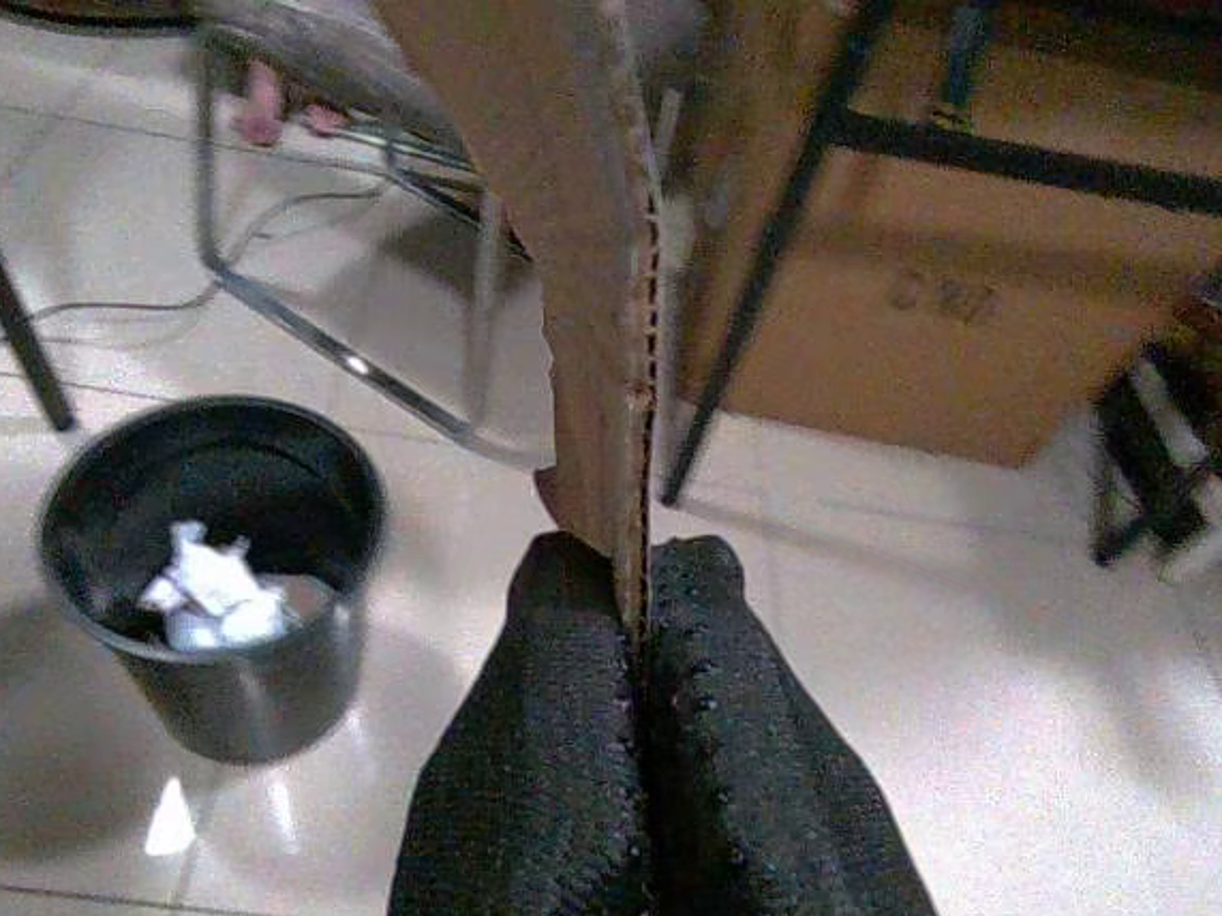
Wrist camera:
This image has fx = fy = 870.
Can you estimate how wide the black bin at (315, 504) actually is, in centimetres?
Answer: 23
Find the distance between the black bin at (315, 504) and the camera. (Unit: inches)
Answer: 31
